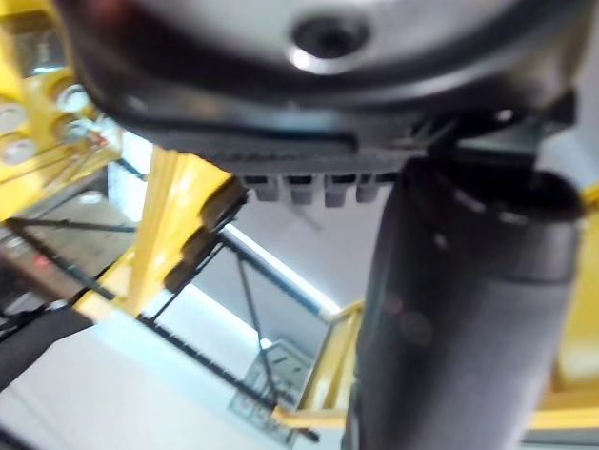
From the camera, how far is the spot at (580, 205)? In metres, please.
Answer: 0.039 m
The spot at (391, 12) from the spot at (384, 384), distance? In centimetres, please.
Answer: 6.5 cm
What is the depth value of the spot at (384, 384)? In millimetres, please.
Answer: 58 mm
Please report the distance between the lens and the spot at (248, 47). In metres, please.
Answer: 0.043 m
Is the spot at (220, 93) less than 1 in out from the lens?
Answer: no
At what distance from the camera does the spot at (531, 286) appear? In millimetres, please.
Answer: 39 mm
